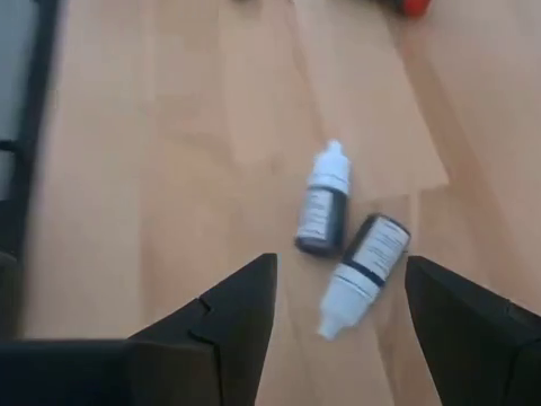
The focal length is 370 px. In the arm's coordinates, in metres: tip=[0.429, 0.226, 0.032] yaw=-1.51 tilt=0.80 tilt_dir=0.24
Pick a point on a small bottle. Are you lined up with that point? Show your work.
Small bottle: at (377, 248)
Where the gripper would land if lowered vertically: (356, 284)
Offset right in the image ~ 0.008 m
Offset up in the image ~ 0.013 m
Image right, in the arm's axes = (cos(yaw), sin(yaw)) = (cos(-1.51), sin(-1.51)) = (0.061, -0.998)
Image up, in the arm's axes = (-sin(yaw), cos(yaw)) = (0.998, 0.061)
Move = offset right * image right + offset up * image up = 0.008 * (0.061, -0.998) + 0.013 * (0.998, 0.061) = (0.013, -0.007) m
Target = tip + move = (0.429, 0.226) + (0.013, -0.007) = (0.442, 0.219) m
Length of the move = sqrt(0.013**2 + (-0.007)**2) = 0.015 m
Lined up (within 0.02 m)? 0.015 < 0.02, so yes
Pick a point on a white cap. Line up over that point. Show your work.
White cap: at (331, 168)
Where the gripper would land if lowered vertically: (356, 284)
Offset right in the image ~ -0.009 m
Offset up in the image ~ 0.051 m
Image right, in the arm's axes = (cos(yaw), sin(yaw)) = (cos(-1.51), sin(-1.51)) = (0.061, -0.998)
Image up, in the arm's axes = (-sin(yaw), cos(yaw)) = (0.998, 0.061)
Move = offset right * image right + offset up * image up = -0.009 * (0.061, -0.998) + 0.051 * (0.998, 0.061) = (0.050, 0.012) m
Target = tip + move = (0.429, 0.226) + (0.050, 0.012) = (0.479, 0.238) m
Length of the move = sqrt(0.050**2 + 0.012**2) = 0.051 m
Lined up to begin with (within 0.02 m)? 0.051 >= 0.02, so no
